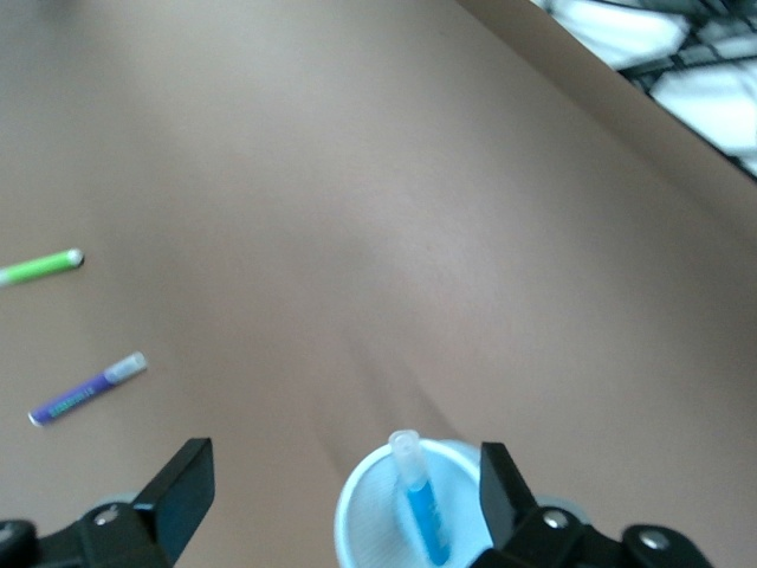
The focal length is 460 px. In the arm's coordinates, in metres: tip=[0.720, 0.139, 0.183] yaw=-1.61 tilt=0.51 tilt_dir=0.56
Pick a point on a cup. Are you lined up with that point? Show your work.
Cup: pixel (373, 525)
Going straight down, the gripper lands at: (407, 444)
Gap right in the image: about -0.034 m
Gap up in the image: about -0.048 m
Image right, in the arm's axes = (cos(yaw), sin(yaw)) = (cos(-1.61), sin(-1.61)) = (-0.039, -0.999)
Image up, in the arm's axes = (-sin(yaw), cos(yaw)) = (0.999, -0.039)
Move = gap right * image right + gap up * image up = -0.034 * (-0.039, -0.999) + (-0.048) * (0.999, -0.039) = (-0.047, 0.036) m
Goal = tip + move = (0.720, 0.139) + (-0.047, 0.036) = (0.673, 0.175) m
Distance to move = sqrt((-0.047)^2 + 0.036^2) = 0.059 m
Lined up (within 0.02 m)? 0.059 >= 0.02, so no
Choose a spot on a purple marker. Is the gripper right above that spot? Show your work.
Purple marker: pixel (86, 387)
Going straight down, the gripper lands at: (407, 444)
Gap right in the image: about -0.334 m
Gap up in the image: about 0.049 m
Image right, in the arm's axes = (cos(yaw), sin(yaw)) = (cos(-1.61), sin(-1.61)) = (-0.039, -0.999)
Image up, in the arm's axes = (-sin(yaw), cos(yaw)) = (0.999, -0.039)
Move = gap right * image right + gap up * image up = -0.334 * (-0.039, -0.999) + 0.049 * (0.999, -0.039) = (0.062, 0.332) m
Goal = tip + move = (0.720, 0.139) + (0.062, 0.332) = (0.782, 0.471) m
Distance to move = sqrt(0.062^2 + 0.332^2) = 0.338 m
Lined up (within 0.02 m)? 0.338 >= 0.02, so no
